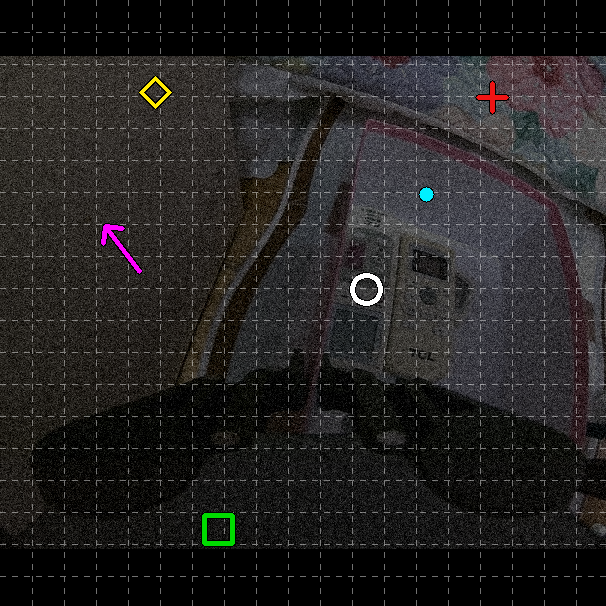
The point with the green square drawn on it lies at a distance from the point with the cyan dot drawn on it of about 27.4 cm.
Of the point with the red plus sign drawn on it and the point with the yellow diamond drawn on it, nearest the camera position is the point with the yellow diamond drawn on it.
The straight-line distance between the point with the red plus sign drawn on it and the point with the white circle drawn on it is 24.8 cm.
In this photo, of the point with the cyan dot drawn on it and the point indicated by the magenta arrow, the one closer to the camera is the point indicated by the magenta arrow.
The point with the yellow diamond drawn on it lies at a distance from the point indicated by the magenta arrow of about 6.2 cm.
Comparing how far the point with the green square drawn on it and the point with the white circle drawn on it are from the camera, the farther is the point with the white circle drawn on it.
